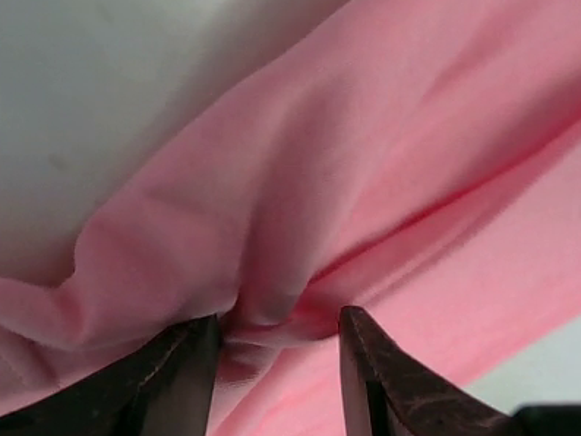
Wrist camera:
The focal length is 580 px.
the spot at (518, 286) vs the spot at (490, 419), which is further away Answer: The spot at (518, 286)
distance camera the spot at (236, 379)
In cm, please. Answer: 16.3 centimeters
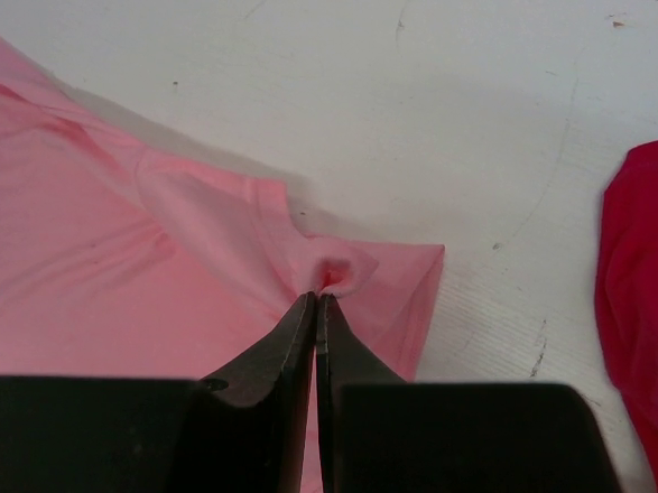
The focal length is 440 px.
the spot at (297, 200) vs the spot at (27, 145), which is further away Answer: The spot at (27, 145)
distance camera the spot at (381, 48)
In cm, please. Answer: 30.4 centimeters
